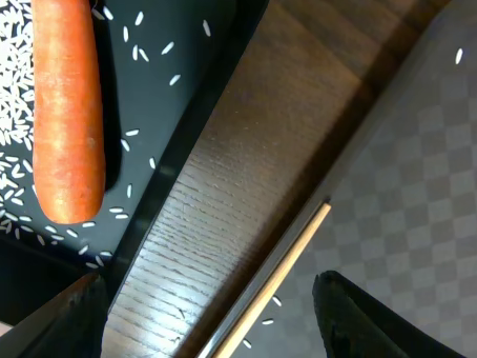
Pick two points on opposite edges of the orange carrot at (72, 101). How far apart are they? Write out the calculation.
Actual span ~ 2.7 cm
Endpoints: (34, 101), (100, 101)
Apparent span = 100 - 34 = 66 px
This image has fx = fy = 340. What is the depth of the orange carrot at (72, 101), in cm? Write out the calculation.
Depth = focal length * actual span / apparent span = 340 * 2.7 / 66 = 13.9 cm
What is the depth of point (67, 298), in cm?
7.5
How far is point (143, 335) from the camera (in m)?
0.199
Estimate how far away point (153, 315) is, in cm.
19.6
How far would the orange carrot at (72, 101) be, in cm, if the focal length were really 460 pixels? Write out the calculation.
Depth = focal length * actual span / apparent span = 460 * 2.7 / 66 = 18.8 cm
